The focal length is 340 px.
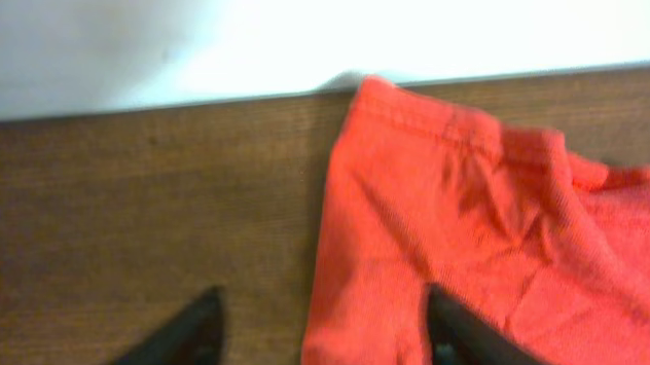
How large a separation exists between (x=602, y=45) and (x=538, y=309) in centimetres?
11.4

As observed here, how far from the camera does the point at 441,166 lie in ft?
0.44

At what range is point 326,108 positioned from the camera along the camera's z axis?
0.15 m

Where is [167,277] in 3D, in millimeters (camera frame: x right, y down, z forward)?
(-62, 37, 130)

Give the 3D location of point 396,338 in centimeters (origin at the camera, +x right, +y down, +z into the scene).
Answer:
(2.6, 5.6, 11.8)

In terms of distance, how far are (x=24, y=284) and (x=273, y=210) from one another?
0.333ft

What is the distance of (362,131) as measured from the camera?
13.7 cm

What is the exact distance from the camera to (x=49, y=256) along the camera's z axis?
0.13m

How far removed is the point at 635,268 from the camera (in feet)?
0.39

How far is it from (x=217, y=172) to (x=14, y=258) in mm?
87

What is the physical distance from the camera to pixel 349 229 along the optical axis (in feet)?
0.43

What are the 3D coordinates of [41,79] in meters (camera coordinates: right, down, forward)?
(-0.113, -0.041, 0.132)

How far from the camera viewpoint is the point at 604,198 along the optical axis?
12.4cm

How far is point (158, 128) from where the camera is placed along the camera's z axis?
14.8 cm

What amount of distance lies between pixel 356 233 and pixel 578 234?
0.08m

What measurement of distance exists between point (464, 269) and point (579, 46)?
0.11 m

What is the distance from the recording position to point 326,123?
0.15m

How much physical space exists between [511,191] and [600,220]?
0.03 metres
